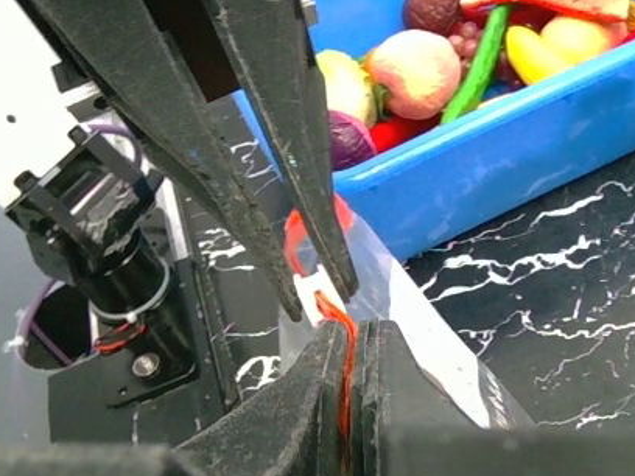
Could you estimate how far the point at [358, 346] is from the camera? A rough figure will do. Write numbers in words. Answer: Fourteen centimetres
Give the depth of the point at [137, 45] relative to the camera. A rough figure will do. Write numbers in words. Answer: Fifteen centimetres
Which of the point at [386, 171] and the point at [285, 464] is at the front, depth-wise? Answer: The point at [285, 464]
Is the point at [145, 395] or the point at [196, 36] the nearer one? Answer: The point at [196, 36]
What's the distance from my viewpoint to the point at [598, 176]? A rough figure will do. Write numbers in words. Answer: Fifty-three centimetres
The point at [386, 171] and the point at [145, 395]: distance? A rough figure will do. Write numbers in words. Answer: Twenty-four centimetres
